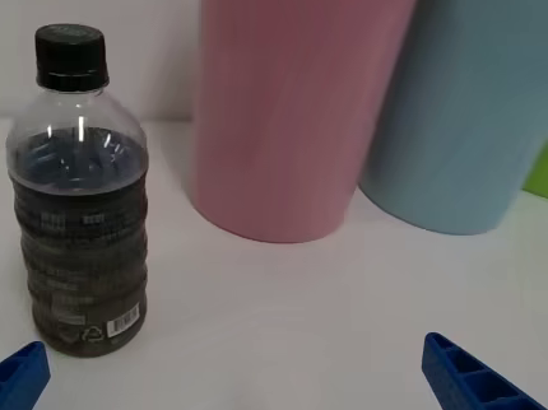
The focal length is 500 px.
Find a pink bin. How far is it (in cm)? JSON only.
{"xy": [295, 74], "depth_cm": 33.8}
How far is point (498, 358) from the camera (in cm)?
33.4
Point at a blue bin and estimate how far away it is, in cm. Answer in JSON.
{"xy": [475, 88], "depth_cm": 39.0}
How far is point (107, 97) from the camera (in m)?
0.242
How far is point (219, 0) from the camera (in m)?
0.337
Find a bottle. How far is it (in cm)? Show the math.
Position in the image: (79, 200)
Opposite edges: (14, 190), (145, 190)
Size in the image = 145 - 14 = 131 px
Actual size ≈ 6.3 cm
Depth = focal length × actual size / size in the image = 500 × 6.3 / 131 = 24.0 cm
